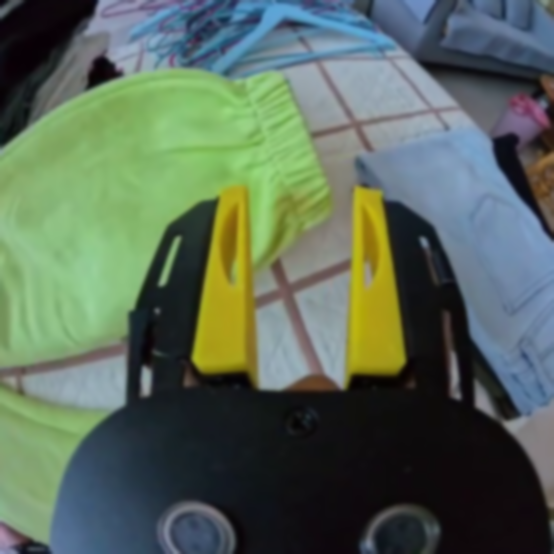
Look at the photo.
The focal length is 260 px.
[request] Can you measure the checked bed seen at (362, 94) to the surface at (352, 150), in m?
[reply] 0.130
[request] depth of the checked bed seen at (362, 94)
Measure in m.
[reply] 0.326
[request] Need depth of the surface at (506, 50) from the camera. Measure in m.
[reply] 0.782
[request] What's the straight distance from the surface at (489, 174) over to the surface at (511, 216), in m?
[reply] 0.067
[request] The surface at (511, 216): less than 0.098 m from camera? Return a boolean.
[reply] false
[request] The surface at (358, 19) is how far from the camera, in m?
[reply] 0.364
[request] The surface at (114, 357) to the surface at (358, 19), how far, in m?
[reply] 0.711
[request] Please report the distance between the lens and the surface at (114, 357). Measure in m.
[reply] 0.230
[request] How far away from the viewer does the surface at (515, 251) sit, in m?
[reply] 0.226
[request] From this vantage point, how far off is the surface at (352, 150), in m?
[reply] 0.295
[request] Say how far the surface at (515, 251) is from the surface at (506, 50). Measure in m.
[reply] 1.774
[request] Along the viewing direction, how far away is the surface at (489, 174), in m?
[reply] 0.259
